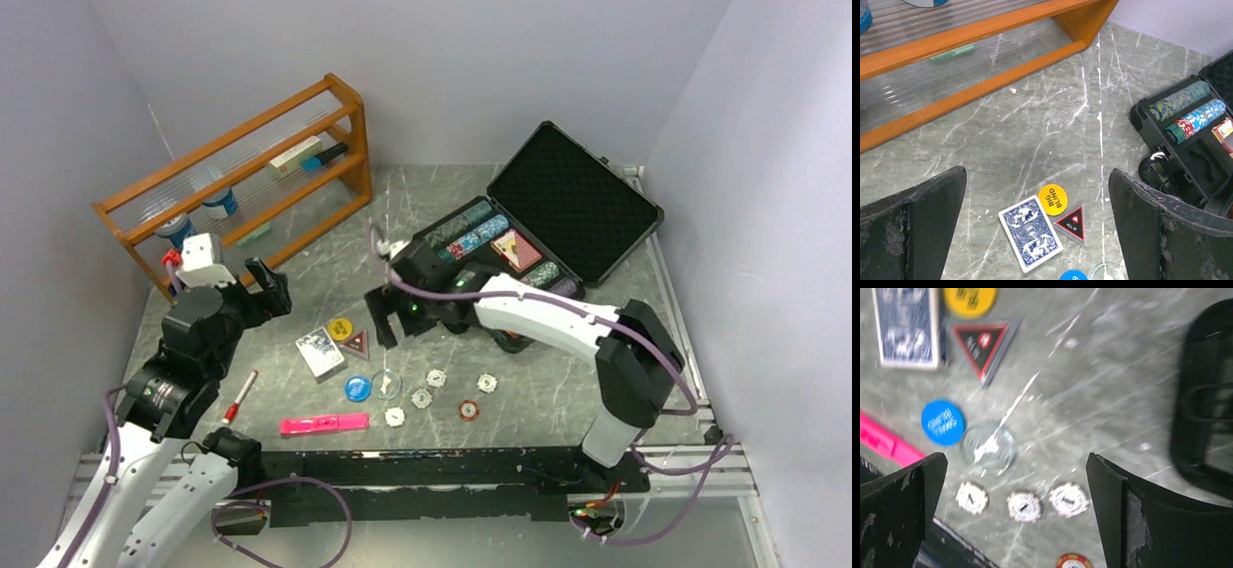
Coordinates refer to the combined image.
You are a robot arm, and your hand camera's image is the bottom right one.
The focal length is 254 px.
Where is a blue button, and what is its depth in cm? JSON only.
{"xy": [942, 421], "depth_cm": 26.4}
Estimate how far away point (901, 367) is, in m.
0.27
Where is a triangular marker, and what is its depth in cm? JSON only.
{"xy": [983, 343], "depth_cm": 22.7}
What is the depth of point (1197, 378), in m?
0.18
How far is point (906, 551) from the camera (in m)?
0.10
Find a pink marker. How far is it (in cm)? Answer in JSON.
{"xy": [867, 431], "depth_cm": 28.5}
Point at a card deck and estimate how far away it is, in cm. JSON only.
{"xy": [906, 326], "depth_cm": 23.0}
